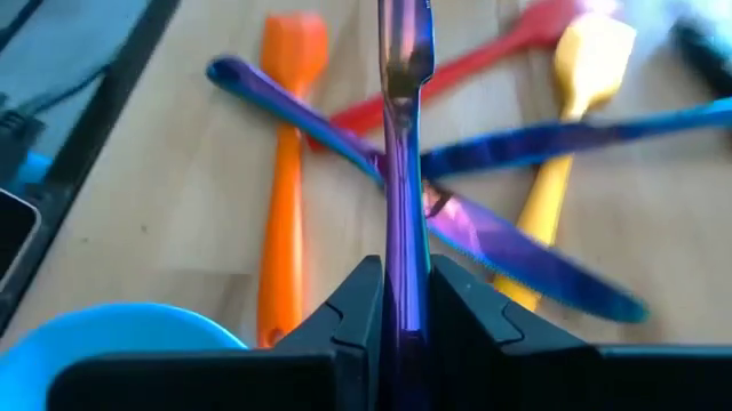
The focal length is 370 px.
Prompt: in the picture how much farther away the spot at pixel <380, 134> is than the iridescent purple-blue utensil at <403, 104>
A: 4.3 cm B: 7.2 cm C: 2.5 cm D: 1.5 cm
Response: B

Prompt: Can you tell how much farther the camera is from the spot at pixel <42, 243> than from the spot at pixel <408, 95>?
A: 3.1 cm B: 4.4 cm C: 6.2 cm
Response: B

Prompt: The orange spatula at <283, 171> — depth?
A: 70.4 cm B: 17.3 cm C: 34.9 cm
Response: B

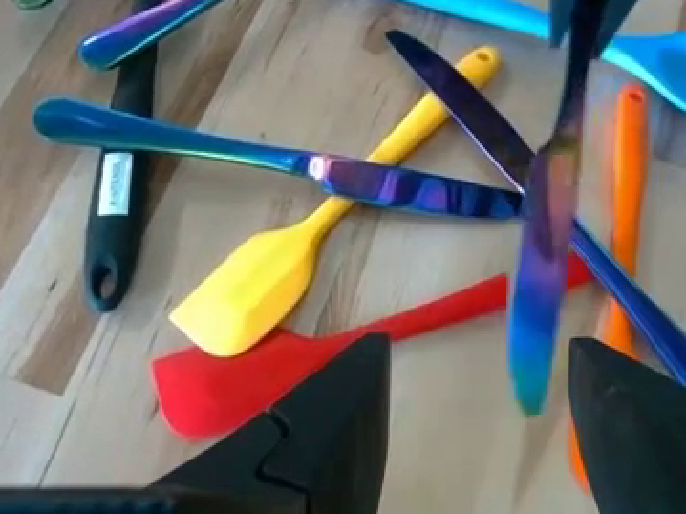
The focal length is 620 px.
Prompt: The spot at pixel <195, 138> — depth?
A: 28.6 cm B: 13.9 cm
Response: A

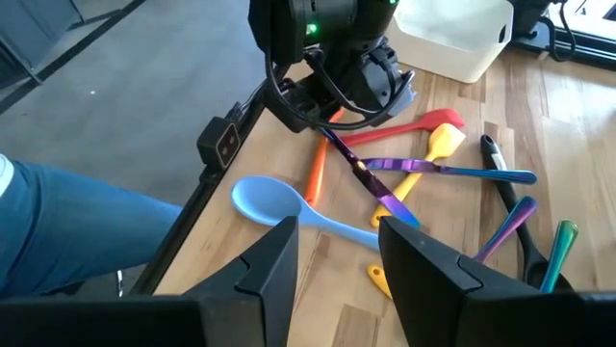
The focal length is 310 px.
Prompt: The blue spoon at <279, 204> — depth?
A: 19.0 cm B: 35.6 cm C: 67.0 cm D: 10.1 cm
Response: B

